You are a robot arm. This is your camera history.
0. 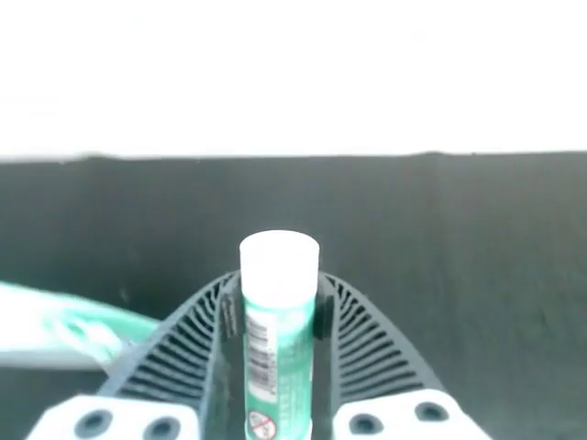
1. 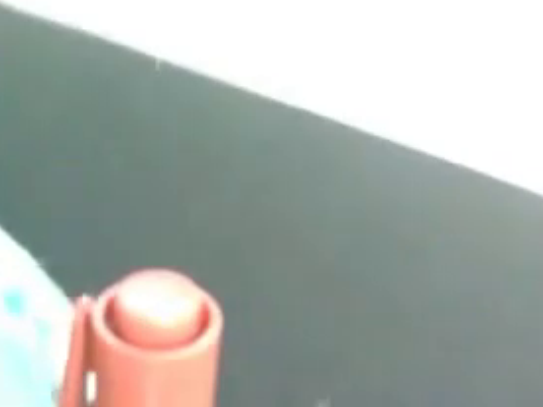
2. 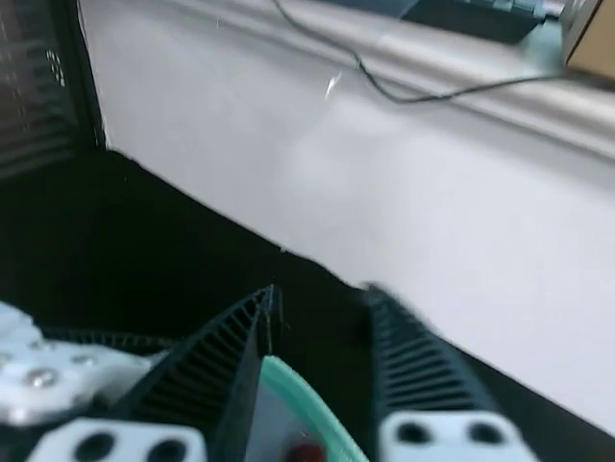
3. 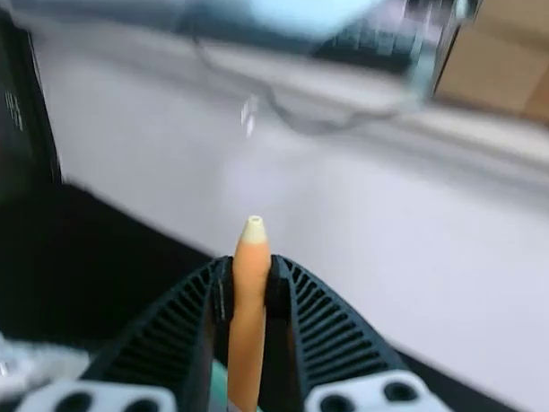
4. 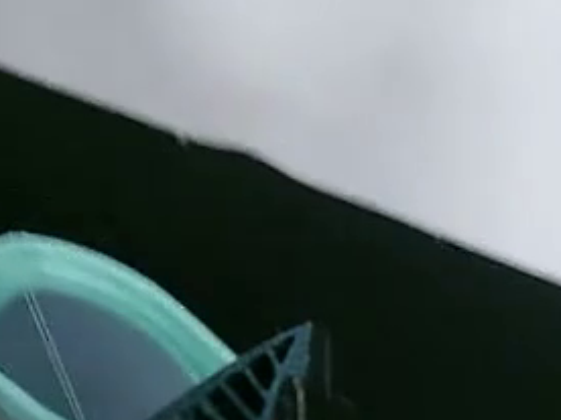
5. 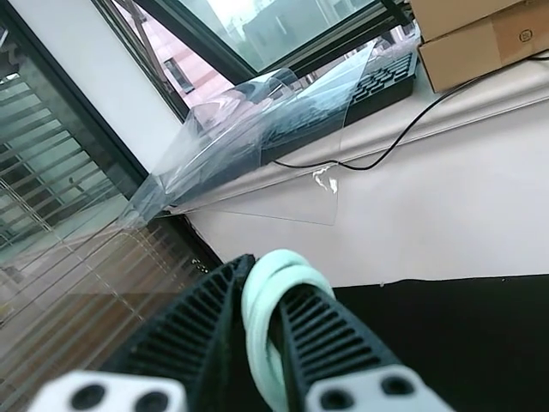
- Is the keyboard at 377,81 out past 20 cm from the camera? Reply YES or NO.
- YES
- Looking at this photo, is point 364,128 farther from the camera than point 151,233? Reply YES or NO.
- NO
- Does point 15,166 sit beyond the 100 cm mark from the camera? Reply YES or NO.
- NO
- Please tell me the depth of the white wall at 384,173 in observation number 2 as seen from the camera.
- 37.4 cm
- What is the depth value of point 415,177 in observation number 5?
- 43.9 cm
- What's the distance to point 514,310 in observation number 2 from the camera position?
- 37.2 cm
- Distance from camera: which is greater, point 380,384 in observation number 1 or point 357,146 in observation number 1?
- point 357,146 in observation number 1
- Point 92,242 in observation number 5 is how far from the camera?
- 64.2 cm
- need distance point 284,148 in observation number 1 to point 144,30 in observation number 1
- 11.2 cm
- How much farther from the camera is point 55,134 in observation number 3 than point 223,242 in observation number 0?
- 22.3 cm
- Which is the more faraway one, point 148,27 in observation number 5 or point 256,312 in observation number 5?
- point 148,27 in observation number 5
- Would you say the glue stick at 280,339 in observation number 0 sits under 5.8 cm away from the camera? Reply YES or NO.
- NO
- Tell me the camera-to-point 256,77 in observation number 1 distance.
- 51.3 cm
